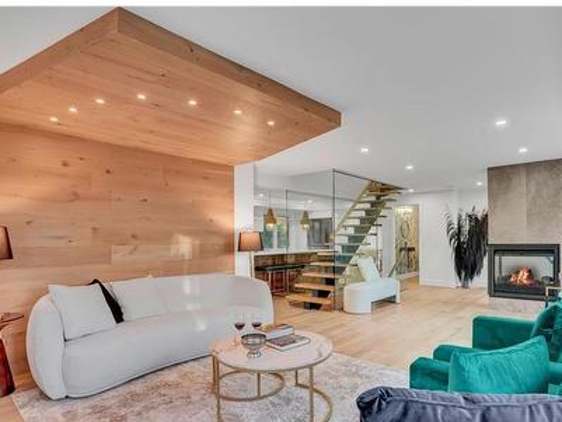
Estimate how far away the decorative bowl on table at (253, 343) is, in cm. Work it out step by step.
Opposite edges: (253, 331), (253, 357)
True size ~ 18.5 cm
Size in the image = 357 - 331 = 26 px
Focal length ~ 350 px
Depth = focal length * true size / size in the image = 350 * 18.5 / 26 = 249.0 cm
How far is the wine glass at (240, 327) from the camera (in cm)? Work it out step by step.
Opposite edges: (240, 313), (239, 342)
True size ~ 32.4 cm
Size in the image = sqrt((240 - 239)**2 + (342 - 313)**2) = 29 px
Depth = focal length * true size / size in the image = 350 * 32.4 / 29 = 391.0 cm
